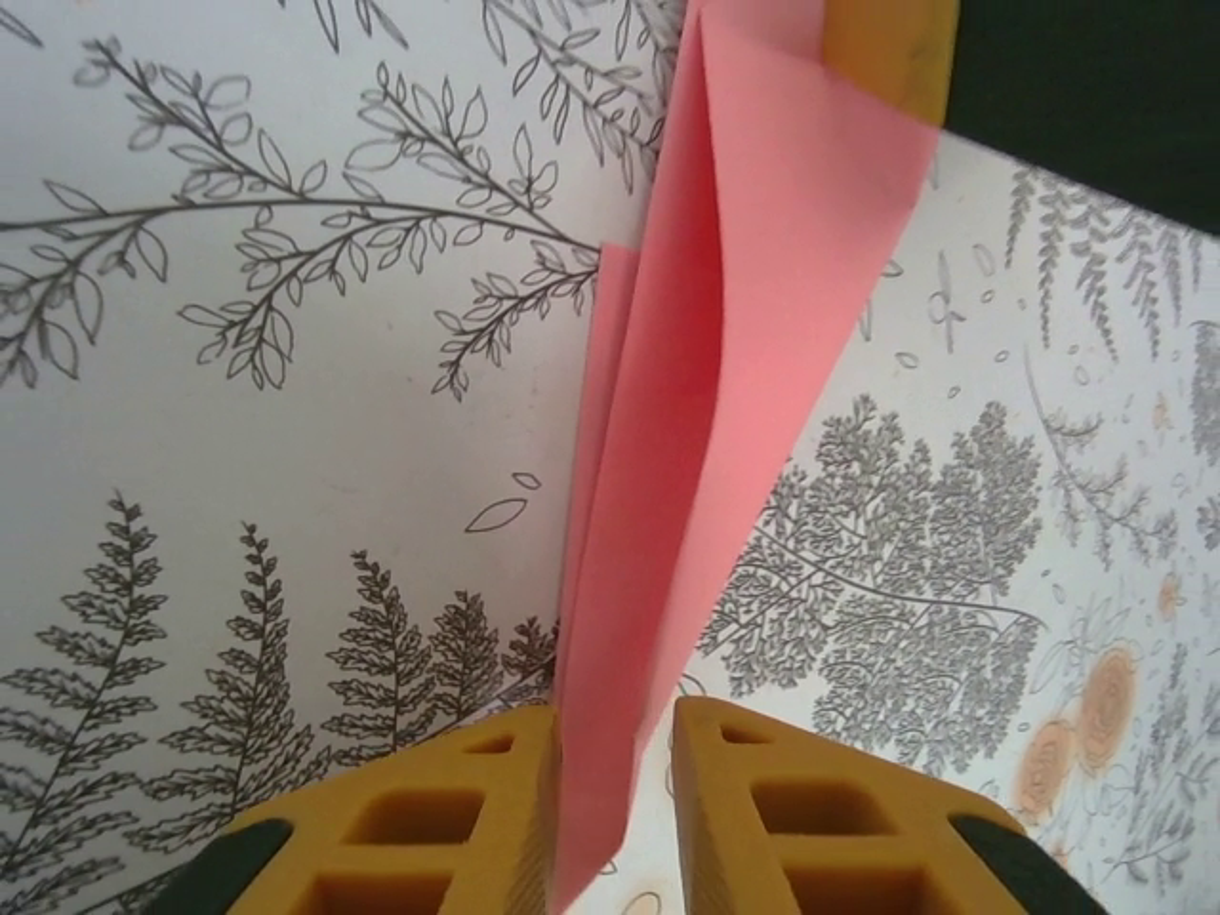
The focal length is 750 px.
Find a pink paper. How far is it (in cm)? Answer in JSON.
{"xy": [790, 176], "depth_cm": 12.1}
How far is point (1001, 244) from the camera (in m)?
0.169
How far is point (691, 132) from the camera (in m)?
0.111
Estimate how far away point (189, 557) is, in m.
0.079
